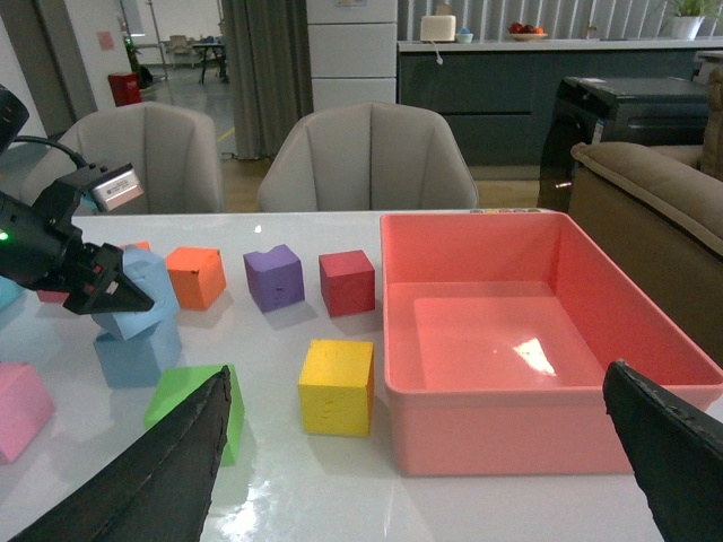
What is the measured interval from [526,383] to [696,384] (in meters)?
0.15

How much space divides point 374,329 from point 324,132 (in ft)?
2.06

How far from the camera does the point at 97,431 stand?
418mm

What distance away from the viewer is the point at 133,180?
380 millimetres

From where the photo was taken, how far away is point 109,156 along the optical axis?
1.08 meters

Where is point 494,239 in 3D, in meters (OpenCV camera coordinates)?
(0.177, -0.049, 0.603)

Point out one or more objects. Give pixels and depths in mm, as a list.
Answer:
- yellow cube (337, 387): 378 mm
- pink bin (497, 429): 333 mm

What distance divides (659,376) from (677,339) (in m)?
0.04

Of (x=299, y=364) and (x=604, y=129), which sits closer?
(x=299, y=364)

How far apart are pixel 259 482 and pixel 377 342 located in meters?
0.21

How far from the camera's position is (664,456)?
81mm

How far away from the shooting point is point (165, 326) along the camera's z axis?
1.542 feet

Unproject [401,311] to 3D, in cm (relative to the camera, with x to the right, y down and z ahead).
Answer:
(5.0, 4.4, 57.9)

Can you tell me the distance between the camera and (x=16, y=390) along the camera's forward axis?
388 millimetres

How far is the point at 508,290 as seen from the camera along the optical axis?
0.61m

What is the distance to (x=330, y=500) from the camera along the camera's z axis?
35.6 cm

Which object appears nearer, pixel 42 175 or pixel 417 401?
pixel 417 401

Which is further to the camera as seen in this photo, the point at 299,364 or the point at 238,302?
the point at 238,302
